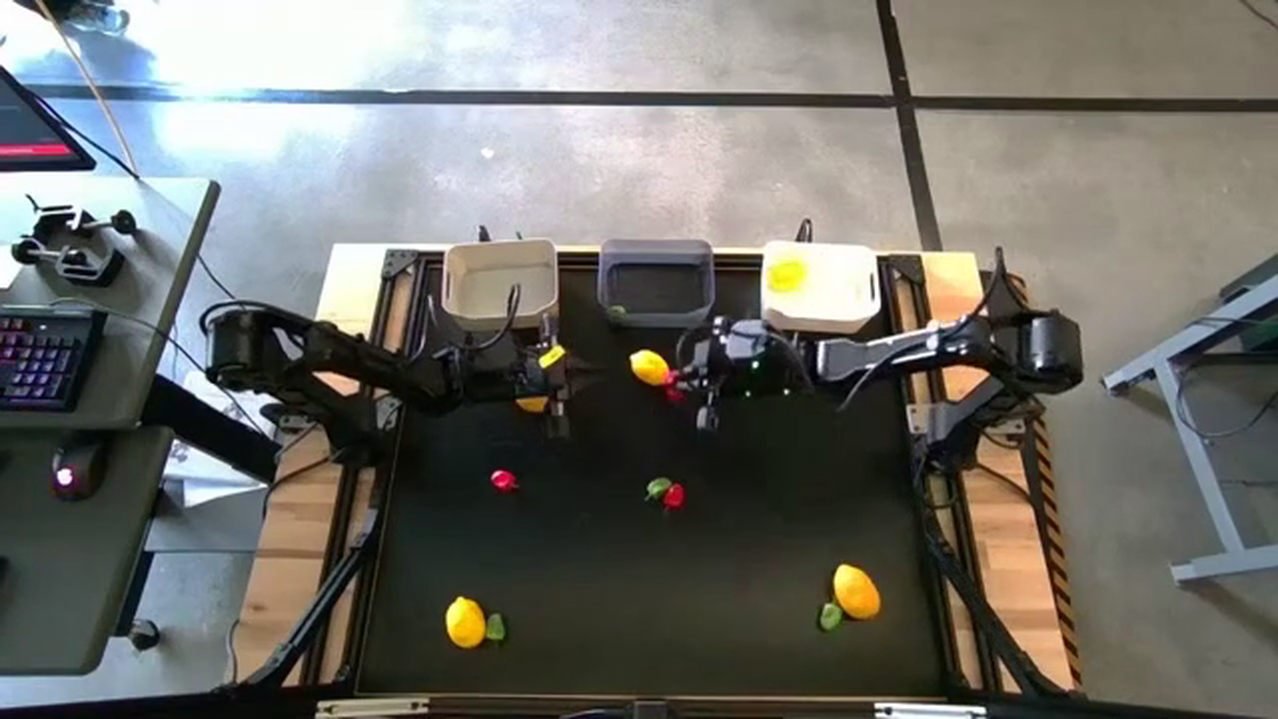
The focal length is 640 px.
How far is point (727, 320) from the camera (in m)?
0.950
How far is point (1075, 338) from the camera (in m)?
0.680
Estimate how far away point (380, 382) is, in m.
0.800
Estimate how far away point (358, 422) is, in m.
0.899
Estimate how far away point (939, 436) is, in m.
0.896
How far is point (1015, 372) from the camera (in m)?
0.682
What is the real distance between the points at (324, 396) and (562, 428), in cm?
31.7
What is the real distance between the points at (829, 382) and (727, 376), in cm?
13.9
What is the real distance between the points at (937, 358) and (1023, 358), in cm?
9.2
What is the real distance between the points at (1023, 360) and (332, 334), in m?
0.783
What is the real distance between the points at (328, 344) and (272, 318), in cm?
7.3
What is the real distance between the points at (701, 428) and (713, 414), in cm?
2.6
